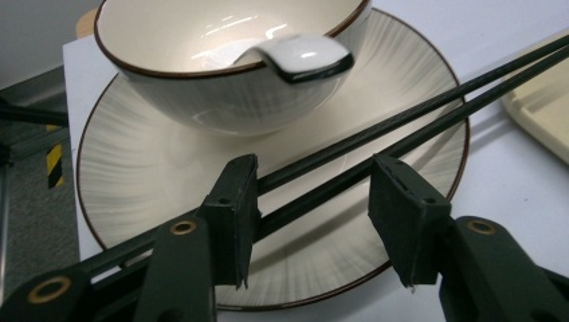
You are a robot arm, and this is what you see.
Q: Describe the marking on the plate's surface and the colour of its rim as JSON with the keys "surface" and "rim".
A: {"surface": "grey radiating streaks", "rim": "dark brown"}
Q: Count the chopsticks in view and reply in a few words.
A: Two chopsticks
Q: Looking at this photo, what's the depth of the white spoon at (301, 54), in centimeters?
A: 6.8 centimeters
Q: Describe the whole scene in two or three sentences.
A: A pale bowl with a dark rim sits on a matching plate on a white surface, with a white spoon resting in the bowl. Two dark chopsticks cross the plate diagonally, between the black jaws of a gripper in the foreground. A cream-coloured object is partly visible at the right edge, and a grey floor can be seen at the left.
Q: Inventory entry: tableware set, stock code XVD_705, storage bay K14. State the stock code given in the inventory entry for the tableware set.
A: XVD_705
